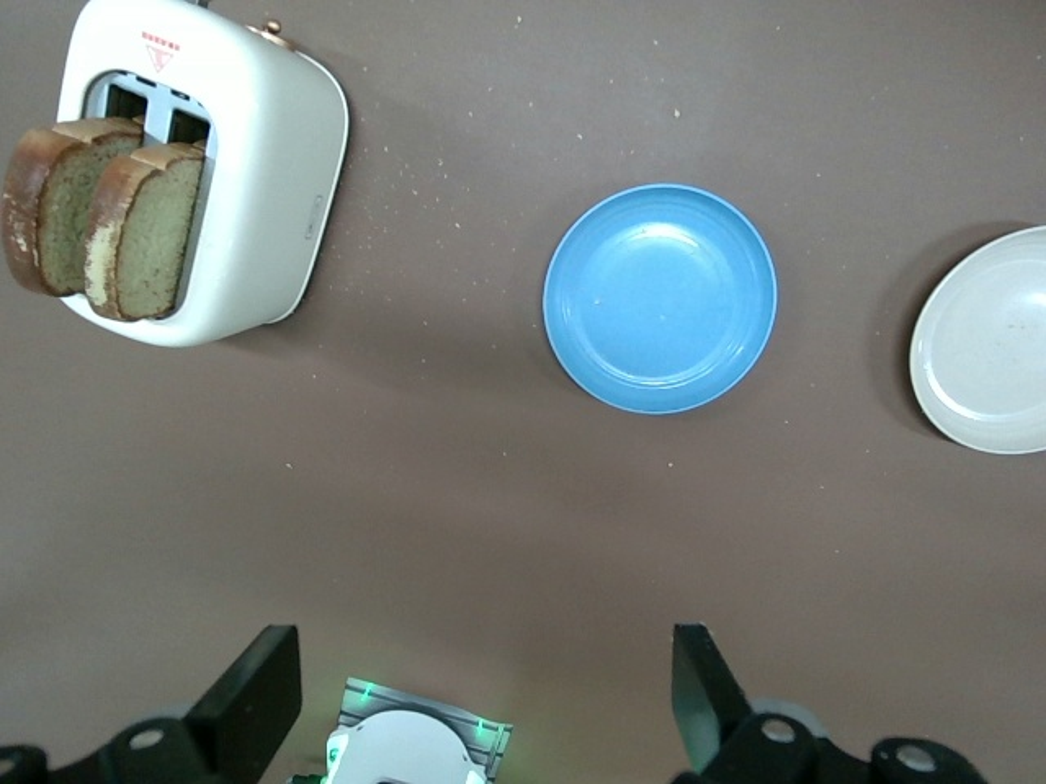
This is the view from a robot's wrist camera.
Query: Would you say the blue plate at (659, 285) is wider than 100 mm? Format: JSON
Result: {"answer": true}
